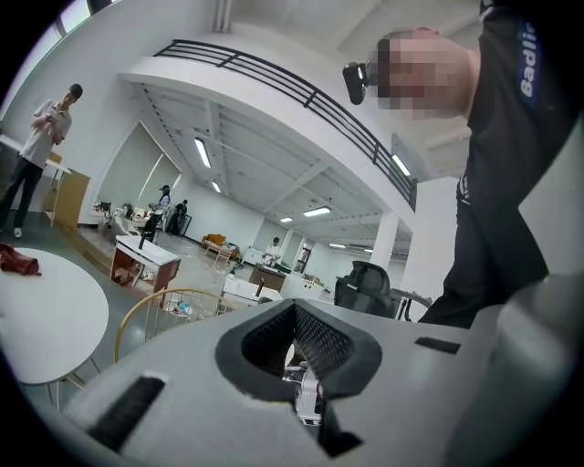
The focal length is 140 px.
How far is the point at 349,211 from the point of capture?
3.477m

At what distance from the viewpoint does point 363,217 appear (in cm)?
334.1

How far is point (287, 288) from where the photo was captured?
178.44 inches

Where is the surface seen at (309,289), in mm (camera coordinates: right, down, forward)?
(625, 2079, 4843)

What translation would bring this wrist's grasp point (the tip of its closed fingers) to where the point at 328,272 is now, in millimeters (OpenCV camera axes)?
(1431, 1504, 5172)

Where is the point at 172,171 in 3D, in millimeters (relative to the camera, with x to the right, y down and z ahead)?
(-4455, -2305, 3857)

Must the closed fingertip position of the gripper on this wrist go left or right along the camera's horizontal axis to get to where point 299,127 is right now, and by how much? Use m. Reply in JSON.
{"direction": "right", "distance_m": 0.075}

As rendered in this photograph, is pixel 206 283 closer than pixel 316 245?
Yes

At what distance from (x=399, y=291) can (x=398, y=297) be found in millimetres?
112

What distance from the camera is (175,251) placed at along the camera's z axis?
10.864ft

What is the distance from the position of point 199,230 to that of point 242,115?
15.457ft

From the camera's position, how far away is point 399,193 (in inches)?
86.20

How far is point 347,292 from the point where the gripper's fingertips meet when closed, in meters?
0.882

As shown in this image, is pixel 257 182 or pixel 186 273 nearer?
pixel 186 273

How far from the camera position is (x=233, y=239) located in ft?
17.035

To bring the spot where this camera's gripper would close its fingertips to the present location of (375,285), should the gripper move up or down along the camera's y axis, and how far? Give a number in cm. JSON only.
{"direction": "down", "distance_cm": 24.7}

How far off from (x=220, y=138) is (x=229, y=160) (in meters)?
0.903

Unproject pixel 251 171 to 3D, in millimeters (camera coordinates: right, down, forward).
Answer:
(-1088, -1618, 3366)

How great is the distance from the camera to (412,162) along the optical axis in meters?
3.841

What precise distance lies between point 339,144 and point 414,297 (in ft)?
6.851

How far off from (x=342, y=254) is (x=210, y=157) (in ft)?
18.772

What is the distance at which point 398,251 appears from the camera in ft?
14.028

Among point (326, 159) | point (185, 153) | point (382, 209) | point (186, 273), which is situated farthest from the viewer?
point (185, 153)

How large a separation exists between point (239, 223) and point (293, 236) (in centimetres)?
220.7

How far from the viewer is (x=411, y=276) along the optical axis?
2.143 metres

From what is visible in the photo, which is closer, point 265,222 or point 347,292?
point 347,292

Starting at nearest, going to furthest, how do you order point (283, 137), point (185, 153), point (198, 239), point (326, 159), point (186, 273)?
point (326, 159) < point (283, 137) < point (186, 273) < point (185, 153) < point (198, 239)
